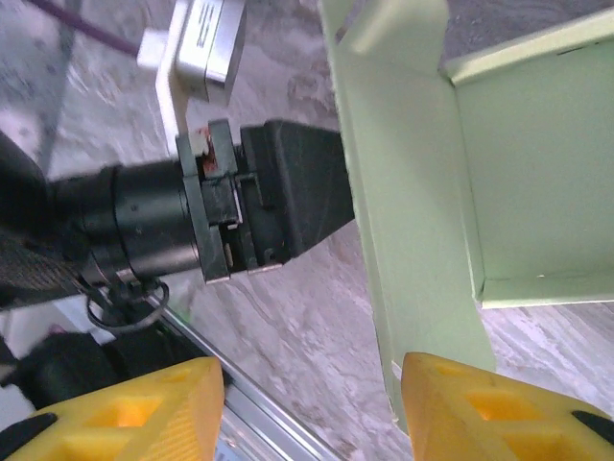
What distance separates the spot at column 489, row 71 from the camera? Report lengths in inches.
about 9.9in
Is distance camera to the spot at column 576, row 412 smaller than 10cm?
yes
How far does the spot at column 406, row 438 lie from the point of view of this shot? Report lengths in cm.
about 31.5cm
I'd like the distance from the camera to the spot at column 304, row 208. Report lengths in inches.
about 6.3in
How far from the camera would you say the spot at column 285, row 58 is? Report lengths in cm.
about 31.9cm
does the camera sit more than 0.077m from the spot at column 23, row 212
yes
